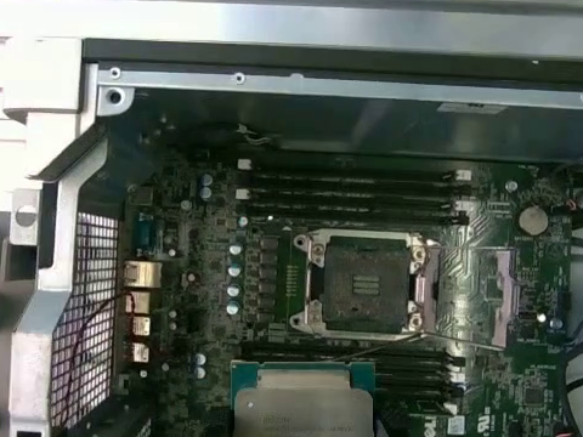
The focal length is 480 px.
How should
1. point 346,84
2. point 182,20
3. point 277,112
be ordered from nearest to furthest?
point 346,84 < point 277,112 < point 182,20

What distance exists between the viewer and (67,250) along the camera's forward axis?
202mm

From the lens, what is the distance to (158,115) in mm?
250

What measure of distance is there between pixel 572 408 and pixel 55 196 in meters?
0.370

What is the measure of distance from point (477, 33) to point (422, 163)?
0.119 metres

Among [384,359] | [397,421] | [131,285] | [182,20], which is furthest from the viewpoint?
[182,20]

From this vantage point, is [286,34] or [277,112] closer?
[277,112]

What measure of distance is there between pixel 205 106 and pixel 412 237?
0.178 m

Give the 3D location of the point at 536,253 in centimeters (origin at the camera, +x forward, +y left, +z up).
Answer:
(34.3, -17.3, -2.5)

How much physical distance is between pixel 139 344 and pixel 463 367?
224mm

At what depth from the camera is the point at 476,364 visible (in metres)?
0.337

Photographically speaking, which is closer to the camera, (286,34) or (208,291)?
(208,291)

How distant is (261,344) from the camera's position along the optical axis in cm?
33.2

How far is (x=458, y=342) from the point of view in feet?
1.108

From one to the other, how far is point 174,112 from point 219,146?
9.3 cm

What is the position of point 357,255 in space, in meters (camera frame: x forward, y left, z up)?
(0.338, -0.046, -0.026)

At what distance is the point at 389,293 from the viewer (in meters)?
0.337

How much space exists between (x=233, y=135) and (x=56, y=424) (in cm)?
19.6

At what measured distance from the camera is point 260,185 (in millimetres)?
340

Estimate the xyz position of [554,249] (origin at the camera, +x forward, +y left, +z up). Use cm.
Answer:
(34.4, -18.6, -2.2)

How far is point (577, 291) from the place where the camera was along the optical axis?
1.169ft

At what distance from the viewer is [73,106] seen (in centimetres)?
19.1

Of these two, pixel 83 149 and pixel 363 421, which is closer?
pixel 363 421
